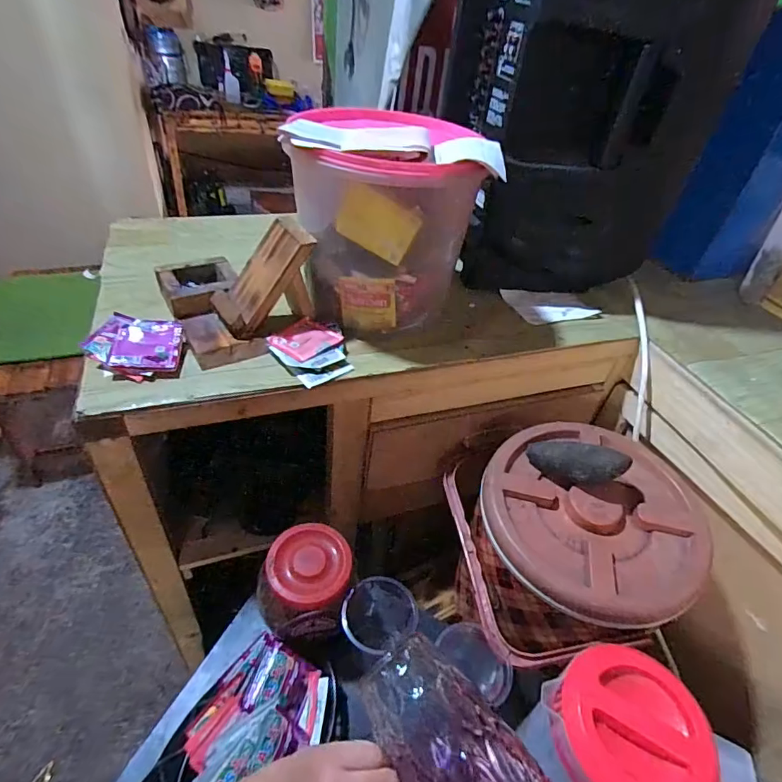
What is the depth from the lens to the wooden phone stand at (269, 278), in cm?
59.7
